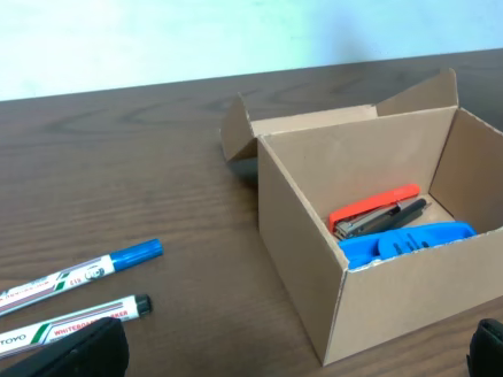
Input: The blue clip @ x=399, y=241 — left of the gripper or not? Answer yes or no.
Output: no
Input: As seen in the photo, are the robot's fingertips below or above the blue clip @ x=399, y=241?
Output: below
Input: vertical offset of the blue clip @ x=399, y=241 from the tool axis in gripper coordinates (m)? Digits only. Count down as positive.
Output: 0.081
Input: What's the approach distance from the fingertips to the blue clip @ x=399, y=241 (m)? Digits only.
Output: 0.182
